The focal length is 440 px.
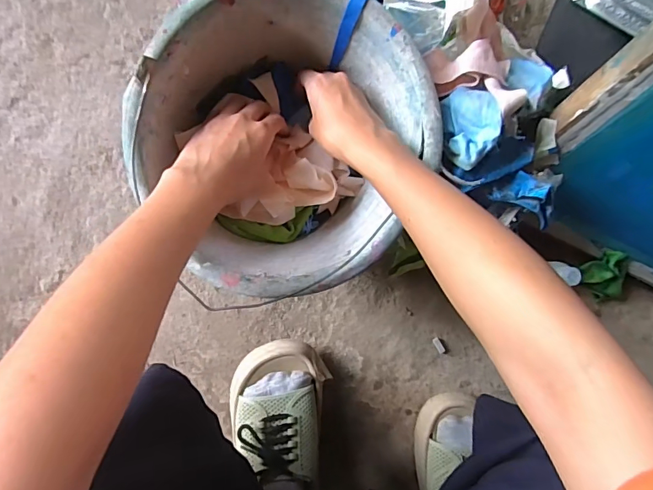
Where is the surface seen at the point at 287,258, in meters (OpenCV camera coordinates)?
(-0.036, 0.012, 0.412)

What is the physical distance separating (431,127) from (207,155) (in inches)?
7.24

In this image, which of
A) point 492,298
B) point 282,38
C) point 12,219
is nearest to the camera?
point 492,298

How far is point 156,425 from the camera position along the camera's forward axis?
0.358 metres

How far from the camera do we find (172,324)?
1.661 ft

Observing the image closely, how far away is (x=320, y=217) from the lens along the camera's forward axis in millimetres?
486

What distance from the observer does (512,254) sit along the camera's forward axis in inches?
10.10

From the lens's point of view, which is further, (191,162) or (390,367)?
(390,367)

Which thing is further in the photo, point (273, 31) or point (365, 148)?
point (273, 31)

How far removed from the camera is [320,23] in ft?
1.280

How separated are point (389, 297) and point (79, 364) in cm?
39.5

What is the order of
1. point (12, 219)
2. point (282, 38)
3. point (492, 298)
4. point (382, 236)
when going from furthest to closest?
point (12, 219)
point (282, 38)
point (382, 236)
point (492, 298)

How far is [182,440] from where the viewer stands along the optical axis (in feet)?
1.210

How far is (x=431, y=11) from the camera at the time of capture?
40.7 centimetres

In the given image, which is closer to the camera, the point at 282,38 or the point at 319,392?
the point at 282,38

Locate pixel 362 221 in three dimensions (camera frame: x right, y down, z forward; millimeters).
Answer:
(33, -22, 410)

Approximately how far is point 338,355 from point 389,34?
35.5 cm

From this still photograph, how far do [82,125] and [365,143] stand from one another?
12.90 inches

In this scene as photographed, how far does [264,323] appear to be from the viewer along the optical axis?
52.3 cm

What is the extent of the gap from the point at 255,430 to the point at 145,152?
0.987ft

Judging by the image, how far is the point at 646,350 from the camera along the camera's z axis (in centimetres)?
59.2

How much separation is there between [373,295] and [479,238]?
0.909 ft

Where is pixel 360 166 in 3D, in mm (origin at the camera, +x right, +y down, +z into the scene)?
(26, -60, 340)
